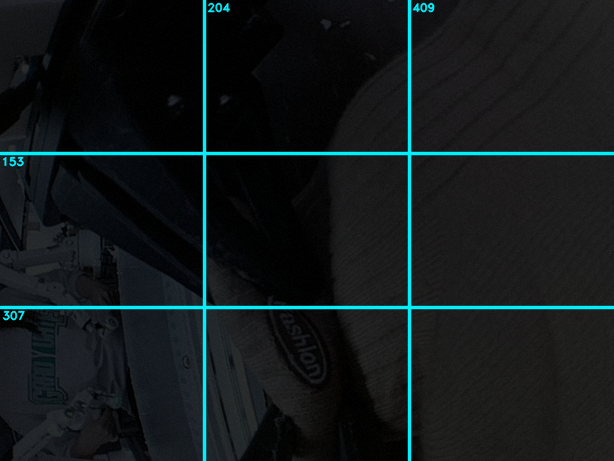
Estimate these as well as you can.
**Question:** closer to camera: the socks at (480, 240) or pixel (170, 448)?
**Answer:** the socks at (480, 240)

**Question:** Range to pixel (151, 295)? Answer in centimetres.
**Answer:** 30.0 cm

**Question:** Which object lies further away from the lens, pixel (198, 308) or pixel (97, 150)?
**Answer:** pixel (198, 308)

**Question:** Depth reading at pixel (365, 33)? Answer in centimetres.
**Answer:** 9.0 cm

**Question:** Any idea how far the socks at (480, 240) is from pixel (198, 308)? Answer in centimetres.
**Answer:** 17.8 cm

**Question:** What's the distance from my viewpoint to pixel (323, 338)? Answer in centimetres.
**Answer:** 7.8 cm

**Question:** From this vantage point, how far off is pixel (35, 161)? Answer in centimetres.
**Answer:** 7.7 cm

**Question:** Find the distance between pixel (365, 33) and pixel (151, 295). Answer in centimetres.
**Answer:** 30.5 cm

